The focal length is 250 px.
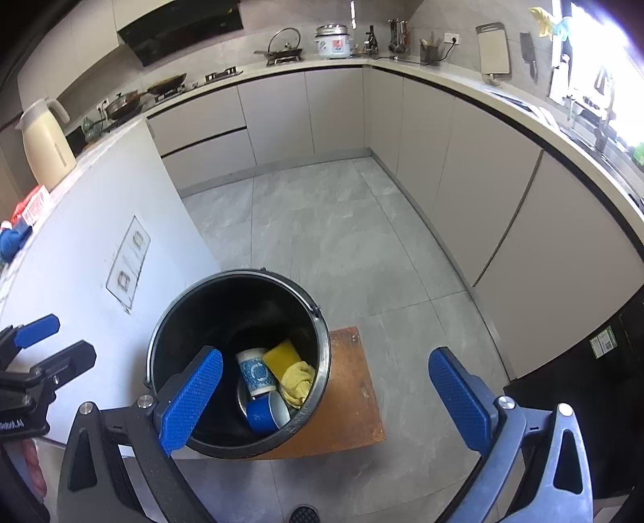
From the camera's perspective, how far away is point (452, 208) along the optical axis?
938 mm

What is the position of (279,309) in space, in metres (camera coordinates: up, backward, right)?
(-0.047, -0.356, -0.065)

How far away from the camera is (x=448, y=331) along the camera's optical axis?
35.69 inches

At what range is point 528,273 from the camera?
1.904ft

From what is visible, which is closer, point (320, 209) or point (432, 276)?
point (432, 276)

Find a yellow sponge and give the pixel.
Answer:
[282,356]

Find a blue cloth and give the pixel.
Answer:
(12,241)

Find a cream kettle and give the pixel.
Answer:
[44,140]

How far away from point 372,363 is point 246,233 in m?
0.958

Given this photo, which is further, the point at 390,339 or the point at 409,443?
the point at 390,339

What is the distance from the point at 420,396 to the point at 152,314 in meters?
0.860

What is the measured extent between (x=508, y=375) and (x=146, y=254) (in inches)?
48.58

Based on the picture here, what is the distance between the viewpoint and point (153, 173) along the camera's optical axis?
46.9 cm

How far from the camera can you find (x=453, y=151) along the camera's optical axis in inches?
31.09

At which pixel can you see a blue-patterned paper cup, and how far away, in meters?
(256, 372), 0.410 meters

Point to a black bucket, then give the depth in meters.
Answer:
(161,342), 0.270 meters

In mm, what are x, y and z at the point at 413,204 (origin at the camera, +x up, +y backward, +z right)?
(417, -1319, 515)

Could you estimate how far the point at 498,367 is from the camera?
778 millimetres

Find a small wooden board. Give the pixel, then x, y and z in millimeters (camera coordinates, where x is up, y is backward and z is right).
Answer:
(354,398), at (-226, -418, 57)

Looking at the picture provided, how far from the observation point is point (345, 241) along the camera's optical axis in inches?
48.43

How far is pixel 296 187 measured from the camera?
1.555 meters

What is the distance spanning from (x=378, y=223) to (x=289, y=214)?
1.682 ft

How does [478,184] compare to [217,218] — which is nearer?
[478,184]
